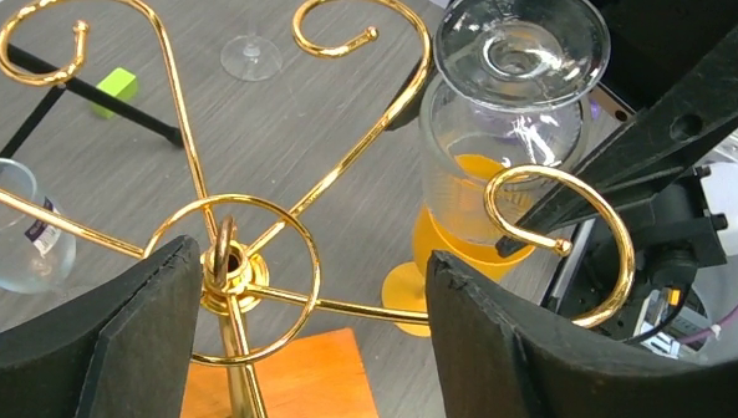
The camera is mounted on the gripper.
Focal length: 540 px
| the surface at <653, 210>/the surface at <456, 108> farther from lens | surface at <653, 210> |
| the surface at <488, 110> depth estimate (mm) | 197 |
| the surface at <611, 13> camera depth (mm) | 211 |
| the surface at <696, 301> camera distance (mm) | 577 |
